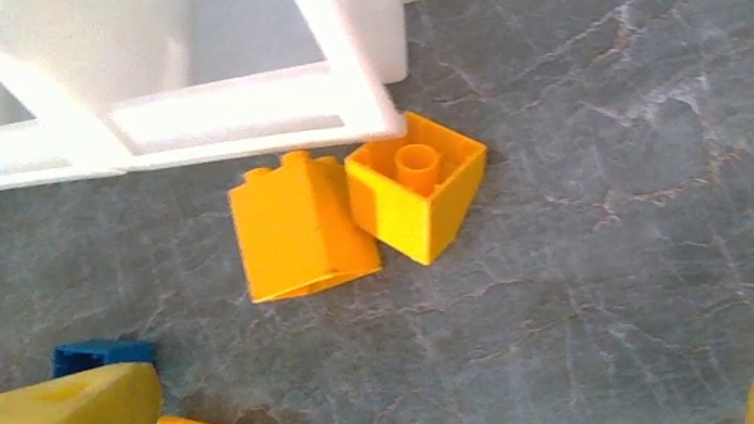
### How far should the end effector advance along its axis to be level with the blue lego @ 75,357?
108 mm

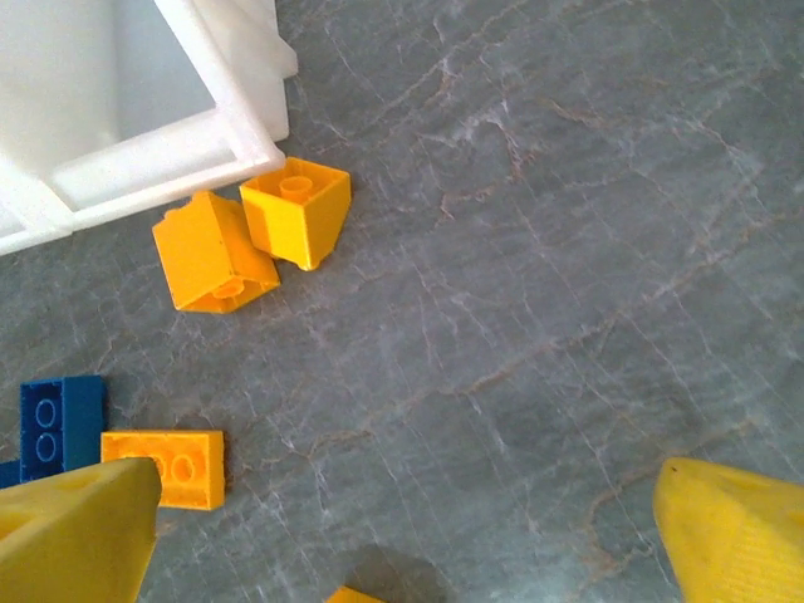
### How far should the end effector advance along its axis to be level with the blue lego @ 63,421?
112 mm

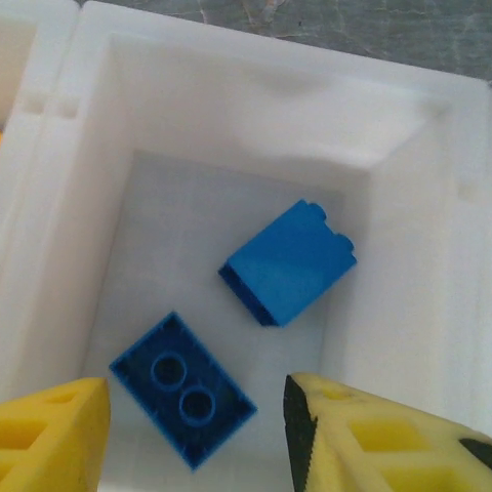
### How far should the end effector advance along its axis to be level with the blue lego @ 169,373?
45 mm

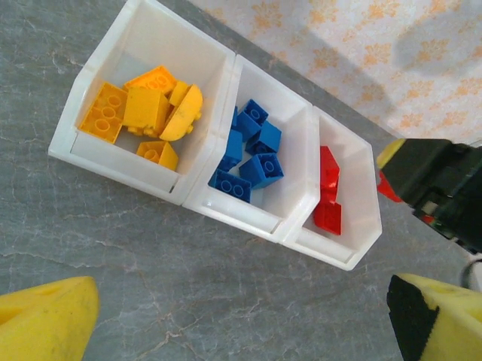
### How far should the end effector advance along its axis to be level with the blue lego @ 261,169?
240 mm

